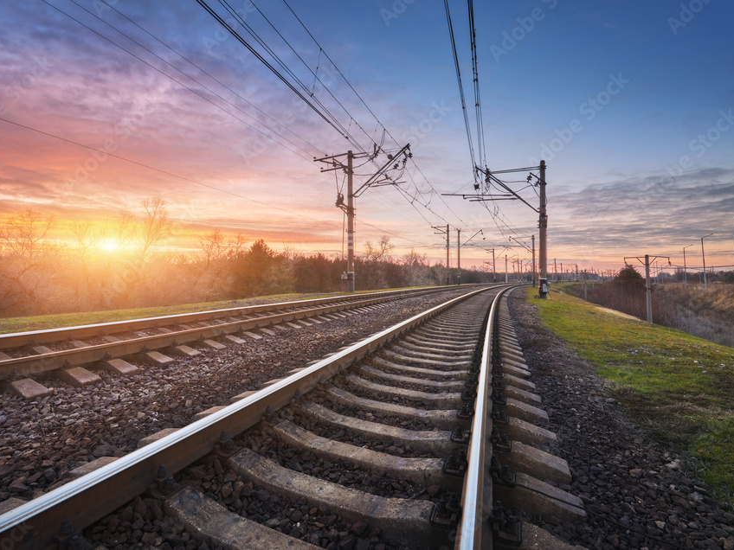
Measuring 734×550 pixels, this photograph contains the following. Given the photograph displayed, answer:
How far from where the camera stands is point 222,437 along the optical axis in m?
2.52

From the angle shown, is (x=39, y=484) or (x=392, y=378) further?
(x=392, y=378)

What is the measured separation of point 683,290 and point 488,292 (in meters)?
44.4

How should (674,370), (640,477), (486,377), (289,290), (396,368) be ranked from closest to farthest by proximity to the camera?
(640,477) < (486,377) < (396,368) < (674,370) < (289,290)

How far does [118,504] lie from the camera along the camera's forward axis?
1.89 metres

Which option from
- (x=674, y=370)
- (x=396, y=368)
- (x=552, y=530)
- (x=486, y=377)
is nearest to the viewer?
(x=552, y=530)

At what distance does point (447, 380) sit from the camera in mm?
4663

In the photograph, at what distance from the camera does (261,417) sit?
2.96 metres

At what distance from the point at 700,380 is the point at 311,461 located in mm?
5984

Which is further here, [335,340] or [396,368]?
[335,340]

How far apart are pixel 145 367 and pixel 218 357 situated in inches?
41.3

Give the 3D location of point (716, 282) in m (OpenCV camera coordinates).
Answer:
(63.14, 1.44, 72.72)

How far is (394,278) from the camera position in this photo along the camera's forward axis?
7614 centimetres

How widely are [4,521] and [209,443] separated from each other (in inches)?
43.4

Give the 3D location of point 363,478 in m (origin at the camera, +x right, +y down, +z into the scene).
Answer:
(-0.03, 1.28, 2.35)

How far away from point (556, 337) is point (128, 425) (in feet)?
31.7

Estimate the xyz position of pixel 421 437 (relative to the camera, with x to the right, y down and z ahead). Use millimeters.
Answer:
(399, 1214, 2818)

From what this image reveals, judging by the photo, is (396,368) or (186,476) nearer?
(186,476)

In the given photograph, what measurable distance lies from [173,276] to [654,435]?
4379 centimetres

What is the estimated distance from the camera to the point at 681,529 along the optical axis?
2.32 meters

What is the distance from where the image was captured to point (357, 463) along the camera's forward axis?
250 cm

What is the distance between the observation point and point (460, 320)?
11232mm

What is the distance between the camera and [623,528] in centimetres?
227
